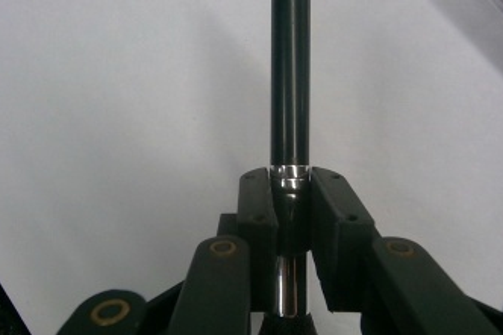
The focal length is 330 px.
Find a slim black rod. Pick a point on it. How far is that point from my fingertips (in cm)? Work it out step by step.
Where the fingertips would meet: pixel (284, 200), depth ≈ 11.2 cm
Slim black rod: pixel (296, 62), depth ≈ 9.0 cm
Ahead = object depth - fingertip depth = 9.0 - 11.2 = -2.2 cm
Right of the fingertips ≈ 0.1 cm
Down from the fingertips ≈ -3.9 cm
Total distance = √(ahead² + right² + down²) = √((-2.2)² + 0.1² + (-3.9)²) = 4.5 cm
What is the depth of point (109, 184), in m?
0.163
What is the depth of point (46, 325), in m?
0.156
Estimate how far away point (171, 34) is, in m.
0.171
